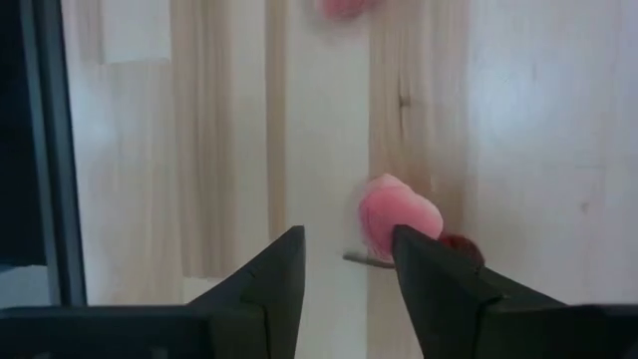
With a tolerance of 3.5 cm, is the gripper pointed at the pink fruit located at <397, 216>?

Yep

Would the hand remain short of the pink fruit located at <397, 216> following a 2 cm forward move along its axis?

Nope

